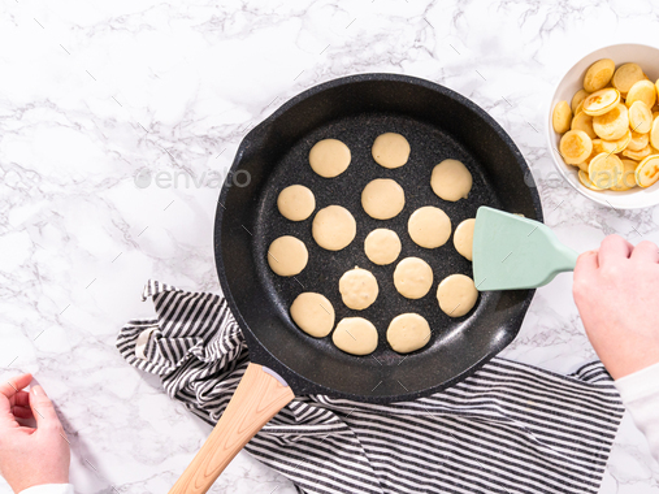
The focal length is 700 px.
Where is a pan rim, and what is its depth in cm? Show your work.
Pixel: (219, 226)
Endpoints: (294, 390), (421, 78)
Apparent size = √((421 - 294)² + (390 - 78)²) = 337 px
Real size ≈ 28.2 cm
Distance = focal length · real size / apparent size = 700 · 28.2 / 337 = 58.6 cm
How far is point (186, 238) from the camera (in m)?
0.657
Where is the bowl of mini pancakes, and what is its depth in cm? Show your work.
Pixel: (628, 126)
Endpoints: (625, 208), (631, 43)
Apparent size = √((631 - 625)² + (208 - 43)²) = 165 px
Real size ≈ 14.3 cm
Distance = focal length · real size / apparent size = 700 · 14.3 / 165 = 60.7 cm
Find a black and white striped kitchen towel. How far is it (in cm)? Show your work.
Pixel: (402, 434)
Endpoints: (121, 352), (605, 458)
Apparent size = √((605 - 121)² + (458 - 352)²) = 495 px
Real size ≈ 45.7 cm
Distance = focal length · real size / apparent size = 700 · 45.7 / 495 = 64.6 cm
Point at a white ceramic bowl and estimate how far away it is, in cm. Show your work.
Pixel: (653, 70)
Endpoints: (625, 43), (646, 206)
Apparent size = √((646 - 625)² + (206 - 43)²) = 164 px
Real size ≈ 14.2 cm
Distance = focal length · real size / apparent size = 700 · 14.2 / 164 = 60.6 cm
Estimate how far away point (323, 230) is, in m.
0.661
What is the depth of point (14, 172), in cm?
66.4
